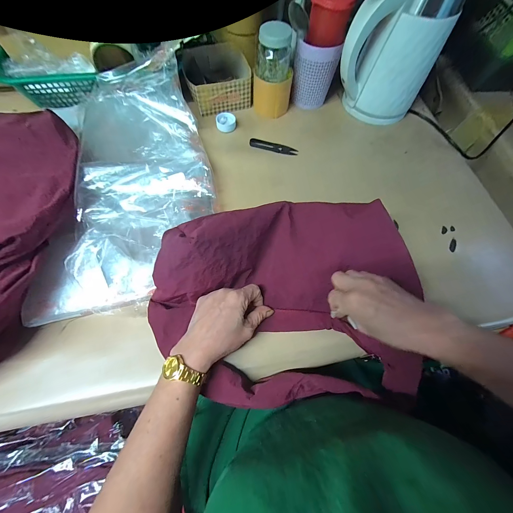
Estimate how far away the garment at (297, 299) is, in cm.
29.9
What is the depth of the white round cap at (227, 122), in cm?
49.1
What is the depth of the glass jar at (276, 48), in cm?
43.7
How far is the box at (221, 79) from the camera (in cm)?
51.3
